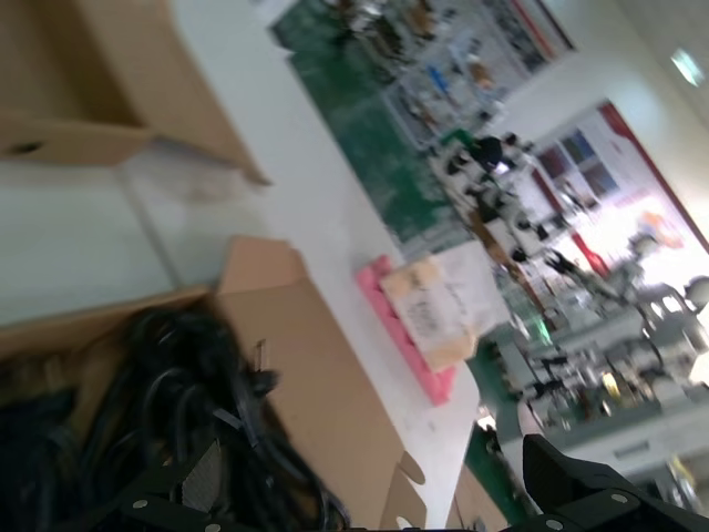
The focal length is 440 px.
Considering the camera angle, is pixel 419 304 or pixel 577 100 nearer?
pixel 419 304

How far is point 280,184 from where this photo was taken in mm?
622

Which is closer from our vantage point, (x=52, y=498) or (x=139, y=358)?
(x=52, y=498)

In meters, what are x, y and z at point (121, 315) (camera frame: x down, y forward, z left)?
(0.028, 0.255, 0.139)

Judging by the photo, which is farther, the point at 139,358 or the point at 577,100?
the point at 577,100

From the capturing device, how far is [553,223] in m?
5.028

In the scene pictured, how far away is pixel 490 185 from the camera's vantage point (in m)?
1.973

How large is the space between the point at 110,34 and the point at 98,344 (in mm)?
290

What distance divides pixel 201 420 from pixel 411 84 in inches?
220.56

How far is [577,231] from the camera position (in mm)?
4959

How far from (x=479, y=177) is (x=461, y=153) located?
146 millimetres

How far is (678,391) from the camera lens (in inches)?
79.38

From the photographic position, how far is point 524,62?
5072 mm

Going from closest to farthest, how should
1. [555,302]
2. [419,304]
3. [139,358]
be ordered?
[139,358]
[419,304]
[555,302]

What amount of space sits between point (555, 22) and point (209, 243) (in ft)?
19.294

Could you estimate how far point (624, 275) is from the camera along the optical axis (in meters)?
2.949

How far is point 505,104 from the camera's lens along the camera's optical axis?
513.0 centimetres

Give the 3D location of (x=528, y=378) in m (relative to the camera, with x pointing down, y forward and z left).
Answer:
(0.748, 2.919, -1.167)

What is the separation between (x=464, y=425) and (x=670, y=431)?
1.924 metres

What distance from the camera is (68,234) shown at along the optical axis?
310 mm

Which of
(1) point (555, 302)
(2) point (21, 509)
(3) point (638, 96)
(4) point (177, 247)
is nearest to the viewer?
(2) point (21, 509)

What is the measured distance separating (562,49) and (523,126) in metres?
0.966

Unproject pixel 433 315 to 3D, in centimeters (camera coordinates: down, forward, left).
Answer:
(6.7, 61.7, -11.0)
